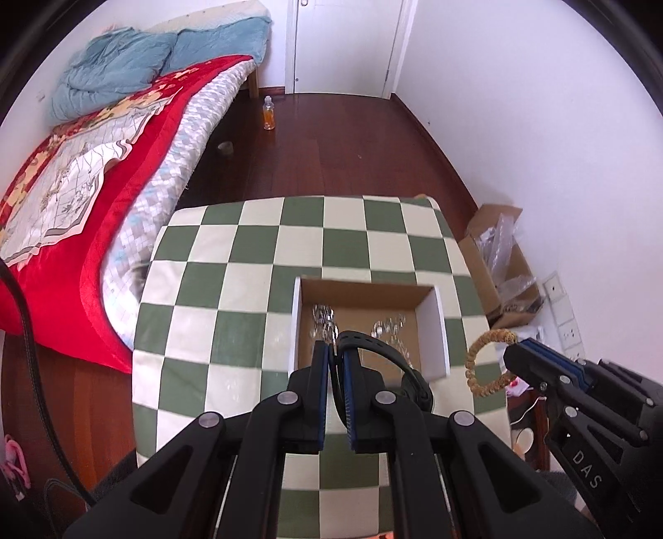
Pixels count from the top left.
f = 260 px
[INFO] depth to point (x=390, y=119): 157 cm.
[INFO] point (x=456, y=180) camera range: 119 cm.
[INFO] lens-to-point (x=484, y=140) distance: 90 cm.
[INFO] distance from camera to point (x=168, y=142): 50 cm.
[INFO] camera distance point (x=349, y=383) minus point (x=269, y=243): -30 cm.
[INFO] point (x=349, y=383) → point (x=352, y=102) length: 216 cm.
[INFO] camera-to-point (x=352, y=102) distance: 167 cm.
